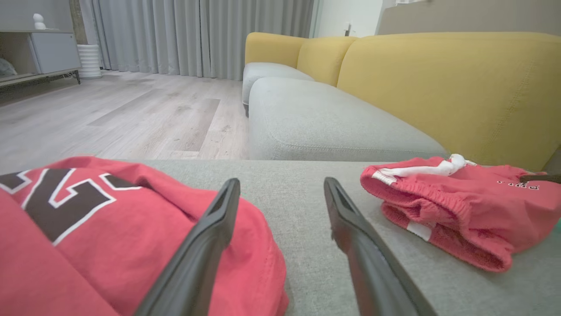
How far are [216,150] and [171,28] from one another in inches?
107.28

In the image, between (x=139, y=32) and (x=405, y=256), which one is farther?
(x=139, y=32)

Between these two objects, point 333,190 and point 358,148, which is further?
point 358,148

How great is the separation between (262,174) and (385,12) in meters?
1.80

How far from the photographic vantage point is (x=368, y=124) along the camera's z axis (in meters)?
0.64

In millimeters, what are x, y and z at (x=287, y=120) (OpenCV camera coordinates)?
(18, -135, 616)

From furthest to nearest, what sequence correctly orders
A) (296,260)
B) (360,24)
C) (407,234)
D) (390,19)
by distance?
(360,24), (390,19), (407,234), (296,260)

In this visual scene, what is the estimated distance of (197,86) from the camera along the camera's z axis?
2.56 metres

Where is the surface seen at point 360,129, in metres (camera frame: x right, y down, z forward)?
(0.225, -0.107, 0.604)

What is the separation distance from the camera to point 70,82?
7.015ft

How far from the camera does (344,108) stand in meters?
0.76

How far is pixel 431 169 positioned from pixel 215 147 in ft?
3.58

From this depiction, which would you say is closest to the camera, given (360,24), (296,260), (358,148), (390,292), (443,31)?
(390,292)

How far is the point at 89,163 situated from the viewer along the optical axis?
0.17 meters

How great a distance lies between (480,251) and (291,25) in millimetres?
3599

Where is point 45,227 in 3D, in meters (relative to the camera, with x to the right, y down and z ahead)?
(-0.138, 0.035, 0.118)

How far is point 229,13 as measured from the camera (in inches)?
113.65

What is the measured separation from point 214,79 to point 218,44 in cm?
51.3

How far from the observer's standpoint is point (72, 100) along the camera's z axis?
1.63m

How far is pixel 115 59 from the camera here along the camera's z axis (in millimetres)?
2881

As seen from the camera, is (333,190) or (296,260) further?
(296,260)

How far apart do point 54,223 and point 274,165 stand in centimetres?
25.4

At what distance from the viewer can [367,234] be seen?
7.2cm
